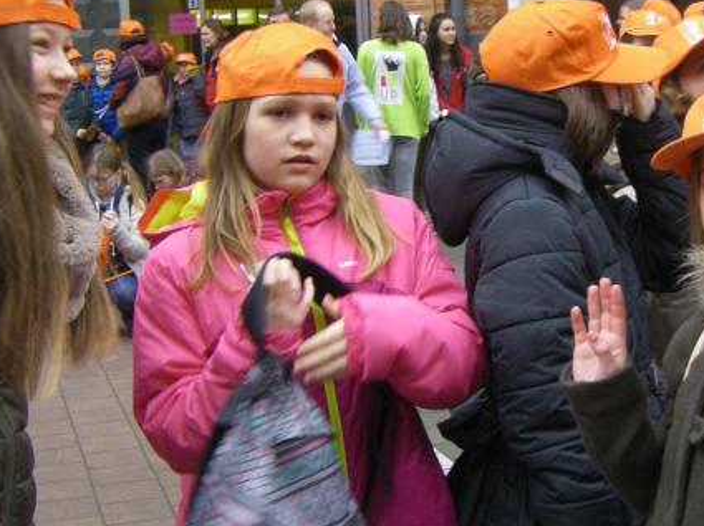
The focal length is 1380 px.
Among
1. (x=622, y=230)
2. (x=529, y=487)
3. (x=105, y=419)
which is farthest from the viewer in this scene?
(x=105, y=419)

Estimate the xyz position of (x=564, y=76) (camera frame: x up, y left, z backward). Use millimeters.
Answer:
(418, -475, -3070)

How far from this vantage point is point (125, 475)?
6470 millimetres

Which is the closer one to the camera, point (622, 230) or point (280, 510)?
point (280, 510)

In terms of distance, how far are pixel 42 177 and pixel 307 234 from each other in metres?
0.55

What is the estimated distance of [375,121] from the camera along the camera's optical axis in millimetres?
11097

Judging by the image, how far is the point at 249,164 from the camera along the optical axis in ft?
9.56

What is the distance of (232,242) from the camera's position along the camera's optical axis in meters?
2.81

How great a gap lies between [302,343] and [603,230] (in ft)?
2.59

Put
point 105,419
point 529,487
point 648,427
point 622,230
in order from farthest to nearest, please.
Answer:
point 105,419 > point 622,230 > point 529,487 > point 648,427

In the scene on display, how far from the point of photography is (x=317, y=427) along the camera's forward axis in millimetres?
2510

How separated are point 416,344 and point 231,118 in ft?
2.16

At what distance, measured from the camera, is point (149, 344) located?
2.78m

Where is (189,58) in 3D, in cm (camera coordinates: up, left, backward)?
(201, 159, -1370)

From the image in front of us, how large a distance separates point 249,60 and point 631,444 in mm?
1116

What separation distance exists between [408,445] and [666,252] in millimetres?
1284

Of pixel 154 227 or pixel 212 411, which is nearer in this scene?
pixel 212 411

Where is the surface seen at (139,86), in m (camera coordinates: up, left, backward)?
(1.64, 1.96, -13.00)

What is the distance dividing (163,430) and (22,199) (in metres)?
0.52

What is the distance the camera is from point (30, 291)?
266cm

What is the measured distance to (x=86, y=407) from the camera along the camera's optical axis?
25.6 feet

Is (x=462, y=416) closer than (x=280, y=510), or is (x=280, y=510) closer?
(x=280, y=510)

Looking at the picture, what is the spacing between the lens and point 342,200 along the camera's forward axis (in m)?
2.95
